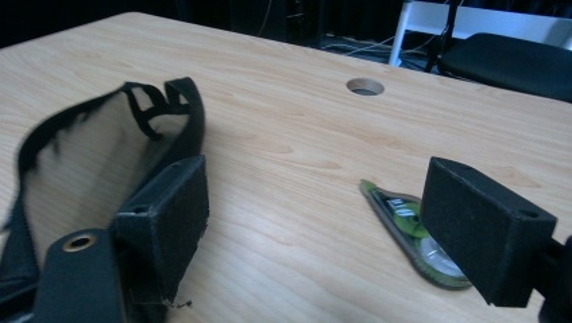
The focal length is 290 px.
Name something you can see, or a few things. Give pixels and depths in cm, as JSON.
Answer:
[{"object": "small green tape dispenser", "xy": [412, 233], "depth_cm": 20.3}]

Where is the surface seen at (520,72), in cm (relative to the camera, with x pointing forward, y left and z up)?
(82.6, -66.6, 25.4)

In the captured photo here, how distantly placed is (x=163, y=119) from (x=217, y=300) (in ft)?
0.622

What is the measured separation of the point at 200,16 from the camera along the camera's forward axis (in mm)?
1559

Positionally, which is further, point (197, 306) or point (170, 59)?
point (170, 59)

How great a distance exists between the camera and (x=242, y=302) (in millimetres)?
180

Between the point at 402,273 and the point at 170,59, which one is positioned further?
the point at 170,59

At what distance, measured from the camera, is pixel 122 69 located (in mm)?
425

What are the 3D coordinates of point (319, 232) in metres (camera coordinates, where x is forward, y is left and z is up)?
(0.218, -0.025, -0.053)

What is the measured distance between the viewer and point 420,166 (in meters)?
0.274

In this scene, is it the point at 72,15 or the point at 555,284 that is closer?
the point at 555,284

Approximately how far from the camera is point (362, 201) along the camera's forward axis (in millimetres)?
241

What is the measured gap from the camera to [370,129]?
31.6 centimetres

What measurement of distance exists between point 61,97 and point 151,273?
1.323ft

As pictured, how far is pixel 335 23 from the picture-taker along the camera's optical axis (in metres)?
2.044

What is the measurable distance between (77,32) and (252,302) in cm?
61.0

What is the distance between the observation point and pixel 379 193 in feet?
0.755

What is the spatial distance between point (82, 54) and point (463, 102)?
22.18 inches
